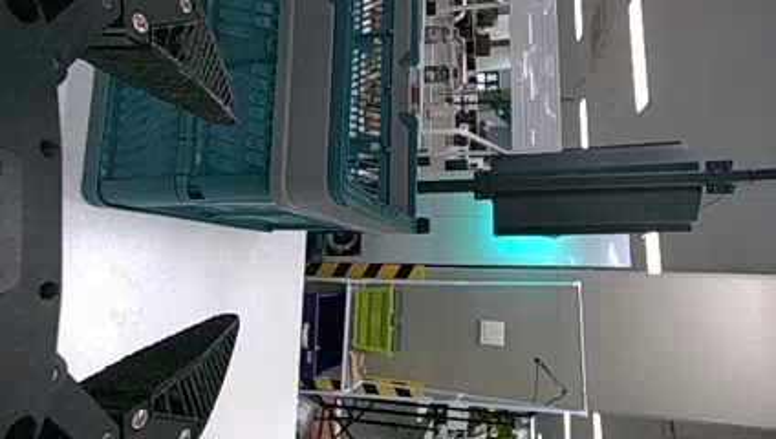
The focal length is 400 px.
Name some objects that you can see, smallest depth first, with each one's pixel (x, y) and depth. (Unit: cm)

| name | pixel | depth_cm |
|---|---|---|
| teal plastic crate | [147, 154] | 34.6 |
| lime green plastic crate | [374, 308] | 196.7 |
| dark purple storage bin | [324, 313] | 197.6 |
| white wall switch | [491, 333] | 213.2 |

